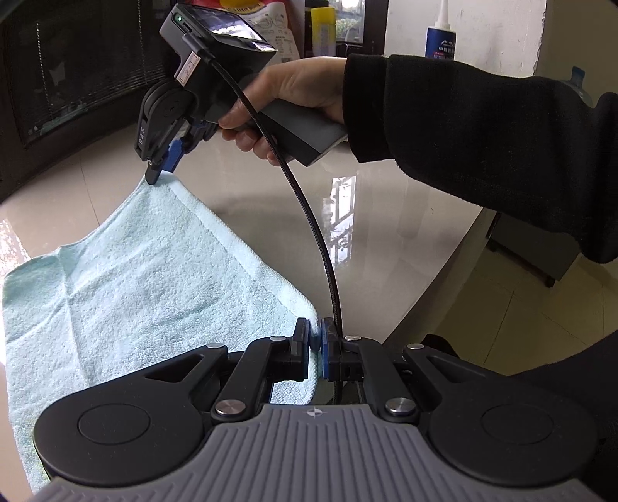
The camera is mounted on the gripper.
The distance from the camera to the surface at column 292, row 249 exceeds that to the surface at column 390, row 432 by 0.268 metres.
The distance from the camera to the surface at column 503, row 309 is 1.062 metres.
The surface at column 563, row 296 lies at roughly 1.106 metres from the camera.
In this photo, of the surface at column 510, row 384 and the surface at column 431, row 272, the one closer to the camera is the surface at column 510, row 384.
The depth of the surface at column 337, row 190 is 0.421 metres.
